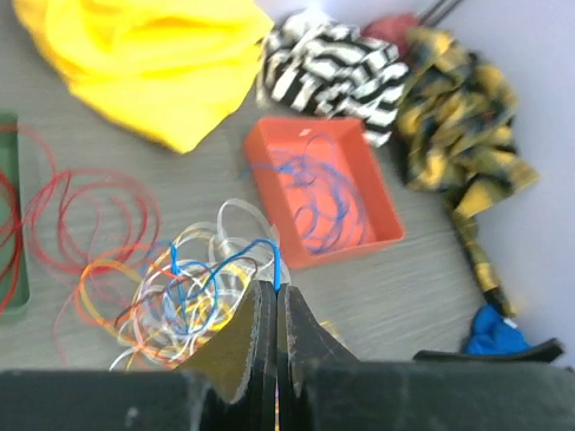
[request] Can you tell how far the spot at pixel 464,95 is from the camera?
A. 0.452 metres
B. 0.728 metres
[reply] B
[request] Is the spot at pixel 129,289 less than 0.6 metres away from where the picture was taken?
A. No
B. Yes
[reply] B
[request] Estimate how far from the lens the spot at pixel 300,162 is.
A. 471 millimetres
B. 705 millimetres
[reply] B
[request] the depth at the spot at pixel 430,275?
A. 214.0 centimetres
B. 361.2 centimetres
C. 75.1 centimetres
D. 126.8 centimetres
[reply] C
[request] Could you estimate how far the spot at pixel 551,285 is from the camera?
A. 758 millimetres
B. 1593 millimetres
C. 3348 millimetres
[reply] A
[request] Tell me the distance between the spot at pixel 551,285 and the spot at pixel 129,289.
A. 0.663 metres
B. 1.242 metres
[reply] A
